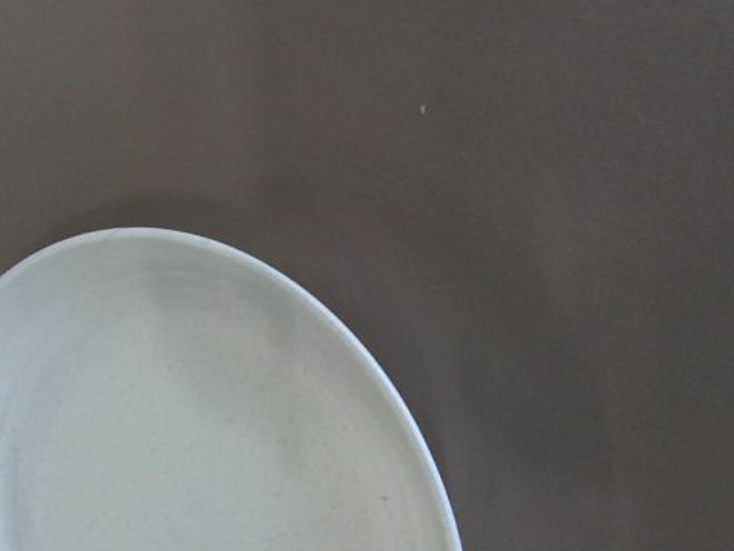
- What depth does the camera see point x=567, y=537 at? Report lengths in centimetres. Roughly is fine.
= 20
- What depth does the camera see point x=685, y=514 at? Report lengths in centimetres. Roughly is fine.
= 19
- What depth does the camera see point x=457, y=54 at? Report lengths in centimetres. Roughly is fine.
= 20
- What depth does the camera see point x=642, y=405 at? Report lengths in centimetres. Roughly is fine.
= 19
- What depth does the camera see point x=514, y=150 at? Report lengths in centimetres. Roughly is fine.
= 20
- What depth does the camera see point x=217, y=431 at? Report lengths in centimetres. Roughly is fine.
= 23
